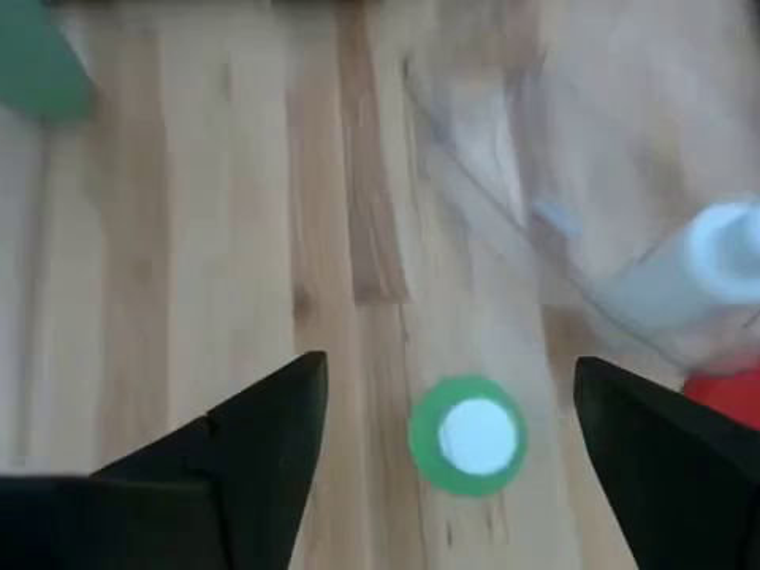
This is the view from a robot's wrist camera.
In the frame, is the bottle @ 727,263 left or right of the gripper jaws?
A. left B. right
B
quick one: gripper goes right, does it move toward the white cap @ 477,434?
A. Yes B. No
A
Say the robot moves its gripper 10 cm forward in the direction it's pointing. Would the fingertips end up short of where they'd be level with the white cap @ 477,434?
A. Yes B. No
B
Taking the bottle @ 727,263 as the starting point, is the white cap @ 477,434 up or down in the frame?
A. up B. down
B
